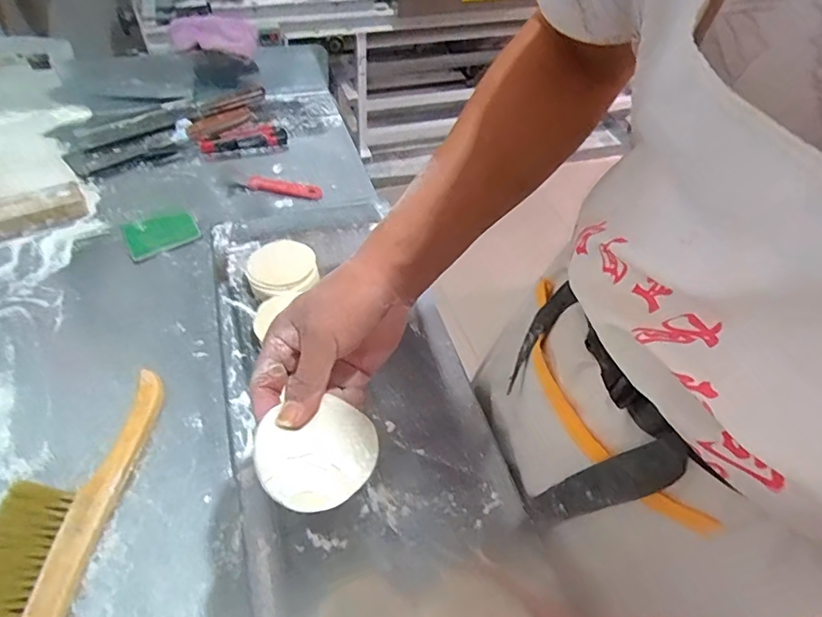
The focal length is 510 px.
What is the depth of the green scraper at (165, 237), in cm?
73.6
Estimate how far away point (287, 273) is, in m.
0.655
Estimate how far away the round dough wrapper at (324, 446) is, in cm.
34.8
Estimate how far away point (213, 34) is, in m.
0.882
